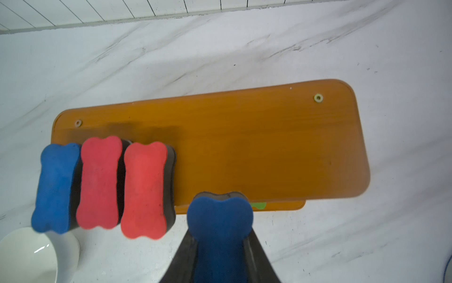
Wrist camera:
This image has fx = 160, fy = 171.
| the red eraser @ (x=148, y=219) grip opening | 38 mm. |
| the blue eraser @ (x=58, y=186) measured width | 36 mm. |
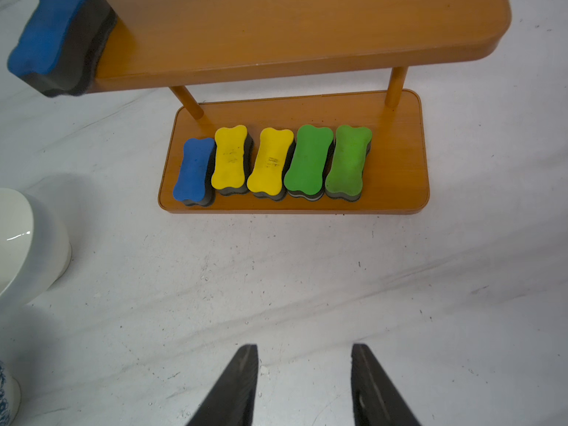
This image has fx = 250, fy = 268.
| the green eraser @ (x=314, y=139) grip opening | 34 mm. |
